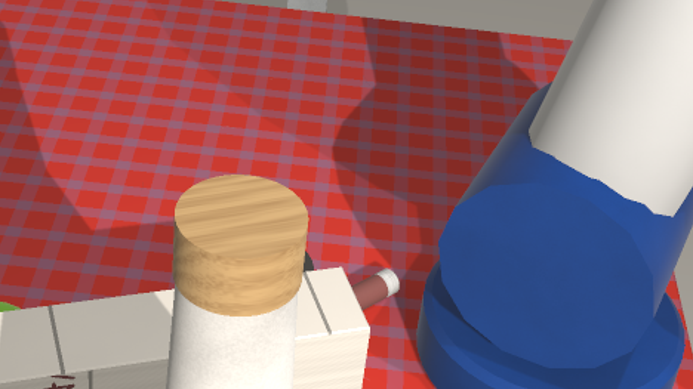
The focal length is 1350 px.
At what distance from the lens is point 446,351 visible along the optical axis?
66.6 cm

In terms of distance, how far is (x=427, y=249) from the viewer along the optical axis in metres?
0.776

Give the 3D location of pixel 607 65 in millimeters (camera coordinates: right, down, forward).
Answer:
(110, -54, 568)

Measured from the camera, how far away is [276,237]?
0.297 metres

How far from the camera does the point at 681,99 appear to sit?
1.832 ft

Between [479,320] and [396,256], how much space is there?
0.425 feet

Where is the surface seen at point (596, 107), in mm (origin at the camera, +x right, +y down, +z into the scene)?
(107, -38, 580)

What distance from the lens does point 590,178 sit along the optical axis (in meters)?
0.595

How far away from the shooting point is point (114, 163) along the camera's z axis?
2.661 ft

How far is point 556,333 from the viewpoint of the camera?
24.79 inches

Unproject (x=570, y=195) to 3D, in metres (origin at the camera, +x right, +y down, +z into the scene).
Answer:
(0.097, 0.001, 0.585)

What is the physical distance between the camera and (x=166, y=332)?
570mm

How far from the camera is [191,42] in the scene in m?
0.929
